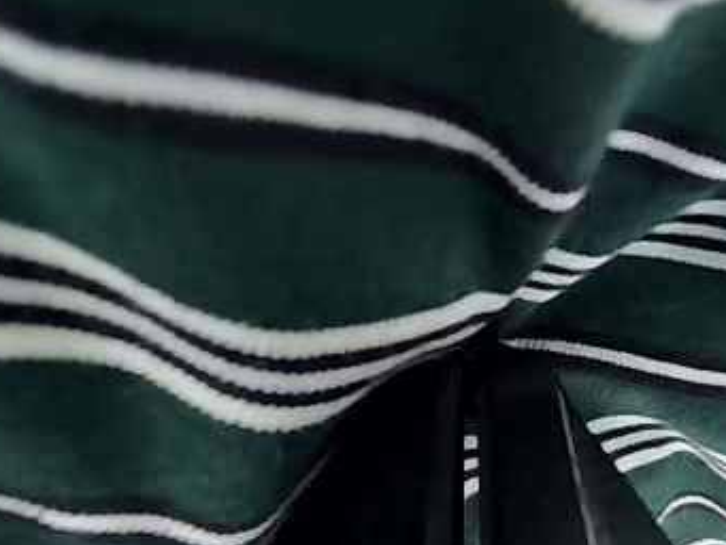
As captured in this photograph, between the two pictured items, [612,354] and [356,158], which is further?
[612,354]

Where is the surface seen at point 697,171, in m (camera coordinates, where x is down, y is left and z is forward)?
(-0.012, -0.038, 0.070)

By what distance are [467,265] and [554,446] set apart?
0.071 ft

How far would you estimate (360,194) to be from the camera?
0.206 ft

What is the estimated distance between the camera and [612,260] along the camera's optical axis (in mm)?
85

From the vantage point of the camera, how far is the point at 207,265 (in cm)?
6.5

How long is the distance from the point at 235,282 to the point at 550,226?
0.033m

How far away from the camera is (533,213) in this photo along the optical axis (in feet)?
0.221

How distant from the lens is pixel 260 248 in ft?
0.211

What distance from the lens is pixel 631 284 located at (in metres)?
0.087

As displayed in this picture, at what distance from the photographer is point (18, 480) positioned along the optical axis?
7.2 centimetres

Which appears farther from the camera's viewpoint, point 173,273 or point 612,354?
point 612,354

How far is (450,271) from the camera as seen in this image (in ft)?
0.228

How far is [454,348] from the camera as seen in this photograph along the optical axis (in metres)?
0.079

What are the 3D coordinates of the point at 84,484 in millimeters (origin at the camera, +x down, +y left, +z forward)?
(23, 29, 74)

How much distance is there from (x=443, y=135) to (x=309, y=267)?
18 millimetres

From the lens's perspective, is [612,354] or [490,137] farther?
[612,354]

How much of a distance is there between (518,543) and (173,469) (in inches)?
1.55

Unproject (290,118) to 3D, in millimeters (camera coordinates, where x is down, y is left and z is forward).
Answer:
(-13, 6, 60)

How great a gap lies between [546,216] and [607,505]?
3.1 cm
